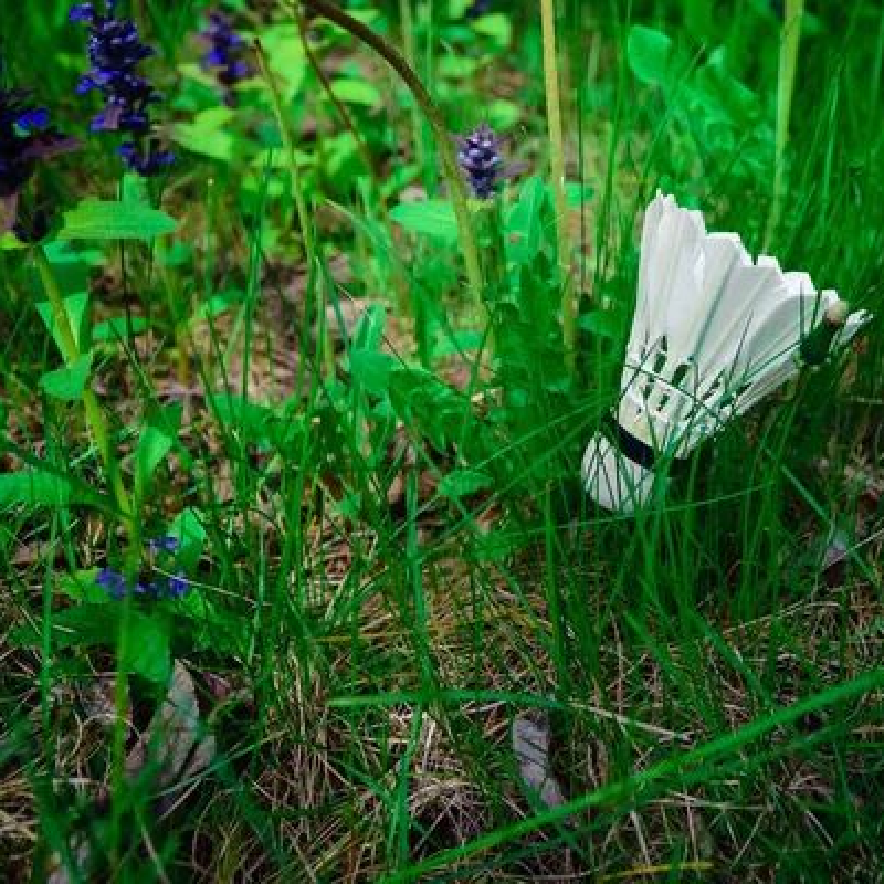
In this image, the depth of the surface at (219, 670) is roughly 40 cm.
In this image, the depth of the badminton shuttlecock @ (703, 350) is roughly 39 cm.
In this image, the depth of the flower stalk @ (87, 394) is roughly 40 cm.
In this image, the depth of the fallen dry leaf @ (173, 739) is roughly 38 cm.
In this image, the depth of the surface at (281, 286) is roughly 60 cm.
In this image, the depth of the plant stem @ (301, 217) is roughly 44 cm.
